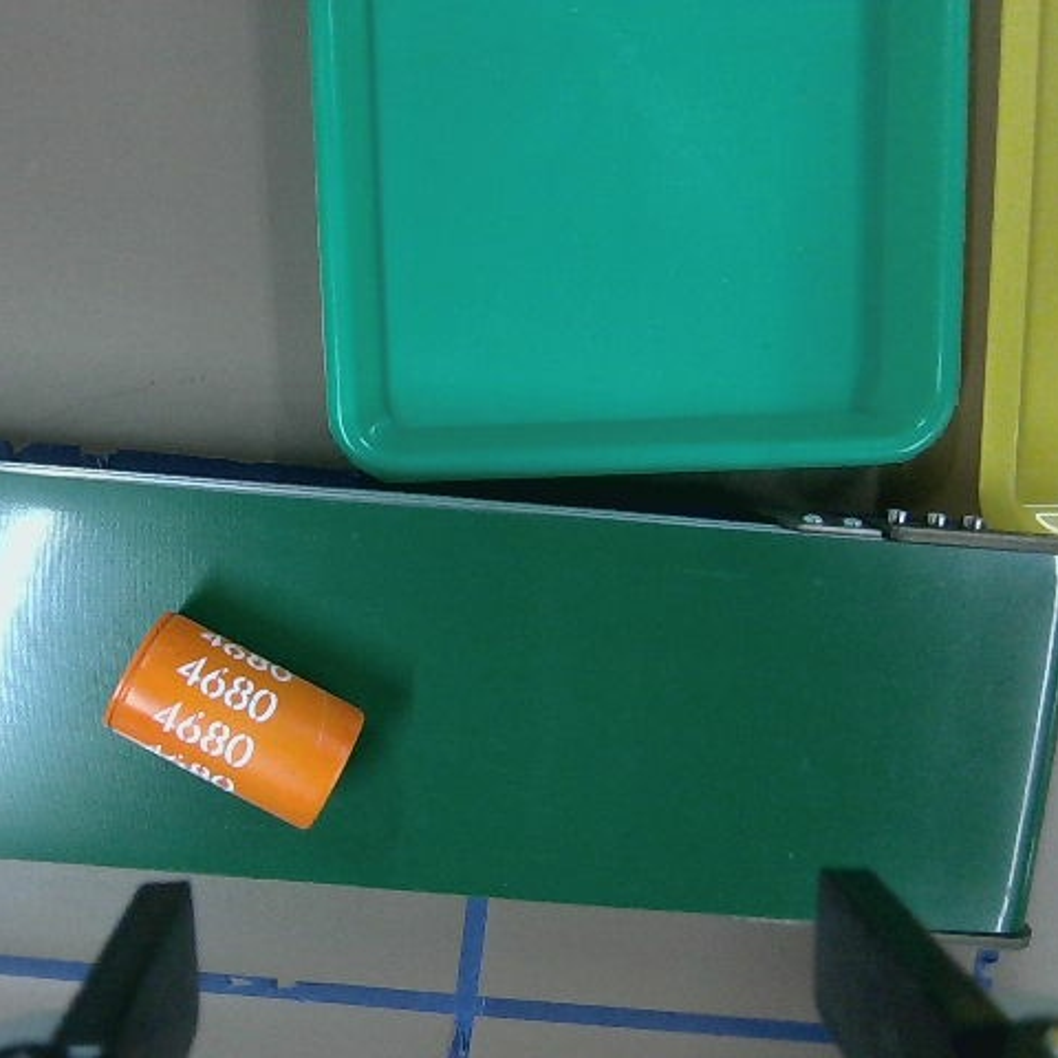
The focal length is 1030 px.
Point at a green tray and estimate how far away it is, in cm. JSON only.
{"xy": [635, 232], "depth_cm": 42.1}
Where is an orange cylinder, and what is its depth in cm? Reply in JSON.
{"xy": [206, 704], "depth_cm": 36.1}
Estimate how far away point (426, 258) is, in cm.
42.2
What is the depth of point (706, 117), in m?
0.415
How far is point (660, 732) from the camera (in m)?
0.385
